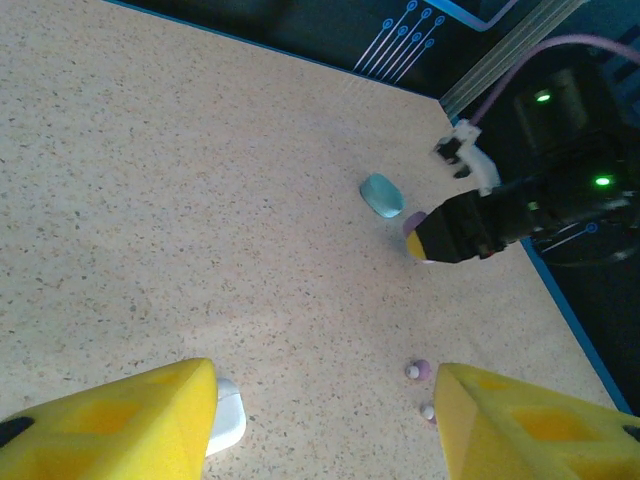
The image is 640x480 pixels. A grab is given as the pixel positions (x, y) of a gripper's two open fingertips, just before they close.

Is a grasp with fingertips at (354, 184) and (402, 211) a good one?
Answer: Yes

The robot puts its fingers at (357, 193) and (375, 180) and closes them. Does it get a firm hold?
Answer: Yes

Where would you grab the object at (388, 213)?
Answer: [[359, 171], [404, 220]]

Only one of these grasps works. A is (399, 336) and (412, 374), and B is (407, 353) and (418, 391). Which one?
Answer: B

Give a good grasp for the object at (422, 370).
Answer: [[408, 353], [423, 392]]

